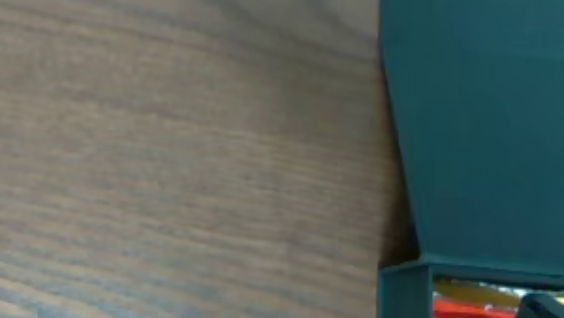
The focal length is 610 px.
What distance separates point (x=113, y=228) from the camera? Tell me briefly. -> 39.8 cm.
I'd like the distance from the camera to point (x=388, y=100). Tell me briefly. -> About 44.7 cm from the camera.
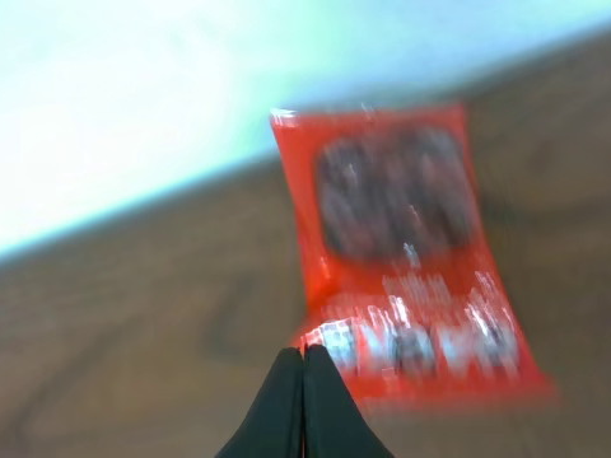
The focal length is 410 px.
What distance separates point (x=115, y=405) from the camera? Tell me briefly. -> 23.0 cm.
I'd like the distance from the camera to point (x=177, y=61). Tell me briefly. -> About 28.7 cm from the camera.
